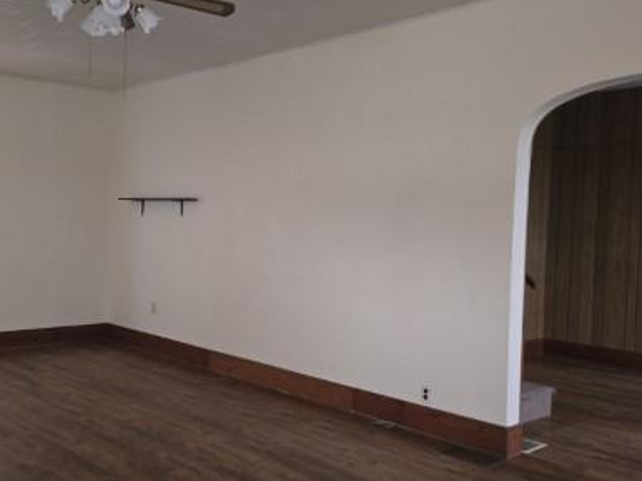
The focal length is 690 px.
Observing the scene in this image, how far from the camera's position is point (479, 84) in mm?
4386

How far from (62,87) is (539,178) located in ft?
17.0

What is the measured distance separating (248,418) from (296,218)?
1619mm

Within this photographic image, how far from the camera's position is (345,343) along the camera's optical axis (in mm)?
5130

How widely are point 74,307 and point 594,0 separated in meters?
5.82

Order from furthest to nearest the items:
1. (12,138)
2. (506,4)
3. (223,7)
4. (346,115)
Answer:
(12,138) > (346,115) > (506,4) > (223,7)

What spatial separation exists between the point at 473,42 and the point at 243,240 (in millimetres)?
2552

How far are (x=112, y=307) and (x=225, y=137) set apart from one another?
267 centimetres

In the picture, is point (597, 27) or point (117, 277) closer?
point (597, 27)

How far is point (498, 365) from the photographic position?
14.0 feet

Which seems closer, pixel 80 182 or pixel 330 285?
pixel 330 285

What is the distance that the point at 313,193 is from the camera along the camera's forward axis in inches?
212

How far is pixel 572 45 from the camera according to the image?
3970 mm

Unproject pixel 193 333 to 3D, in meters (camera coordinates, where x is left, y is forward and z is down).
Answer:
(1.21, 6.47, 0.89)

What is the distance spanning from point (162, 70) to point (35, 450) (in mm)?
3794

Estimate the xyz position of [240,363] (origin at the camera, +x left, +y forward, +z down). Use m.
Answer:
(0.71, 5.96, 1.07)

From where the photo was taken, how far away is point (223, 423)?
4.64 metres

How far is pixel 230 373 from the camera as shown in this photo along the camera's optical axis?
19.8ft

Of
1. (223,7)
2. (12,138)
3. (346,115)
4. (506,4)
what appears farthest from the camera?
(12,138)

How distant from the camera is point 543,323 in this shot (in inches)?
301

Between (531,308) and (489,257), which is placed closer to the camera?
(489,257)

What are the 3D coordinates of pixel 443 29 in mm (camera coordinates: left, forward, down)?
(-777, 4577, -1358)

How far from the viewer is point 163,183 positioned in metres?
6.93
